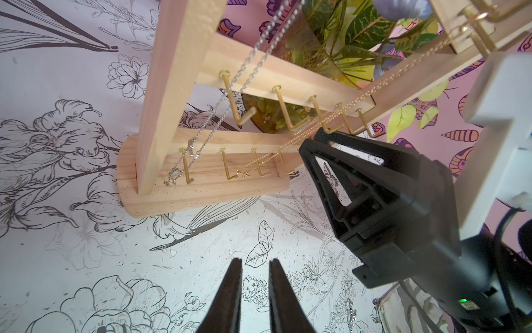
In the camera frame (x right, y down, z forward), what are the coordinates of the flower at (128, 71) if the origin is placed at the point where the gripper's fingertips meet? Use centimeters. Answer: (-17.3, -16.6, 15.5)
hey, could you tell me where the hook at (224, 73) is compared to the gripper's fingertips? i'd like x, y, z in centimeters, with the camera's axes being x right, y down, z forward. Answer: (-1.8, -9.6, 0.6)
